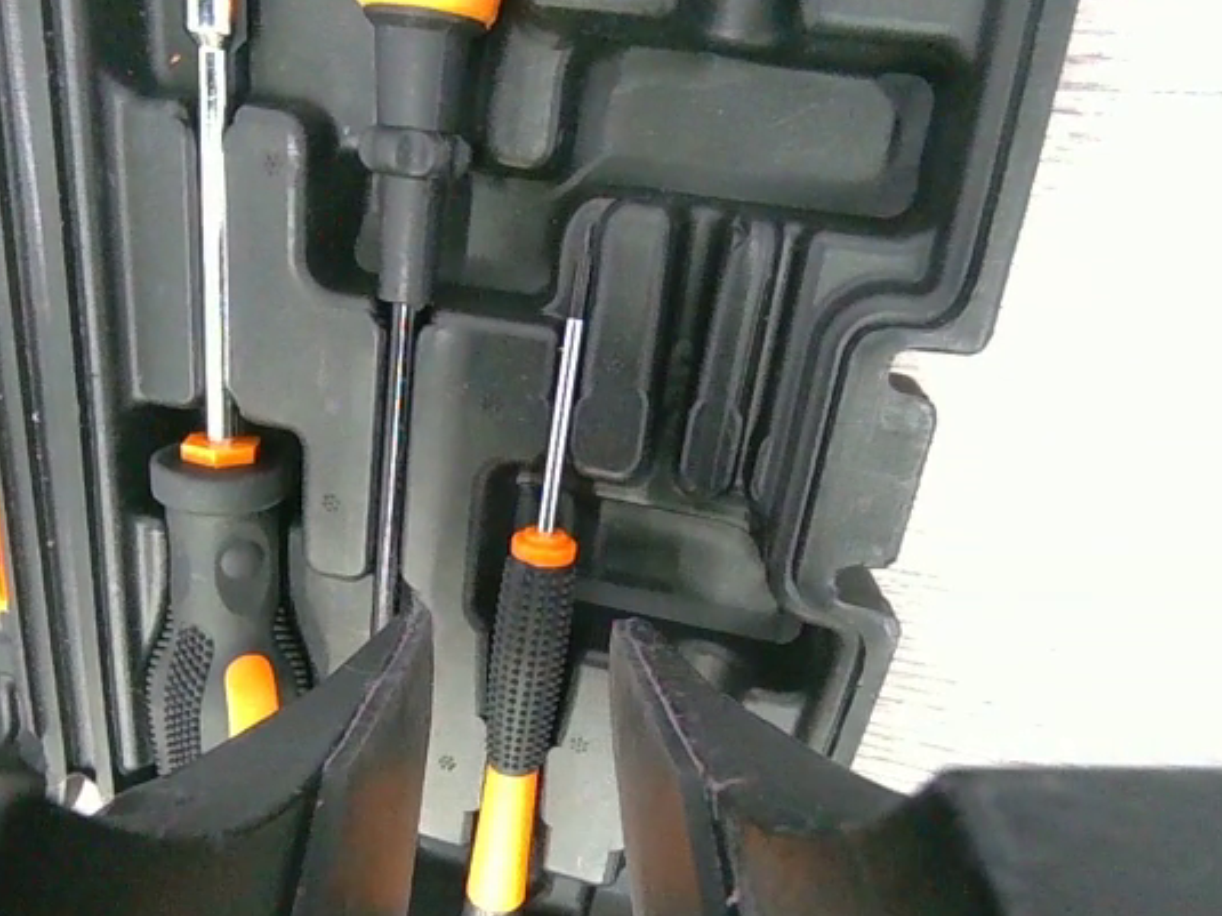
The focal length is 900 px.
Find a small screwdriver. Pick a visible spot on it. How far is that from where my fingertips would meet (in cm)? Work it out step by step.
Where the fingertips would meet: pixel (518, 636), depth ≈ 14.9 cm
Small screwdriver: pixel (535, 599), depth ≈ 15.6 cm
Ahead = object depth − fingertip depth = 15.6 − 14.9 = 0.7 cm
Right of the fingertips ≈ 0.3 cm
Down from the fingertips ≈ -0.6 cm
Distance = √(ahead² + right² + down²) = √(0.7² + 0.3² + (-0.6)²) = 1.0 cm
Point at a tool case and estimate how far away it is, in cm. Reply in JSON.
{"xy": [796, 154], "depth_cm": 13.8}
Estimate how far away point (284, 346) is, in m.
0.153
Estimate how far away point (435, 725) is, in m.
0.174
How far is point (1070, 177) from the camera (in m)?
0.137
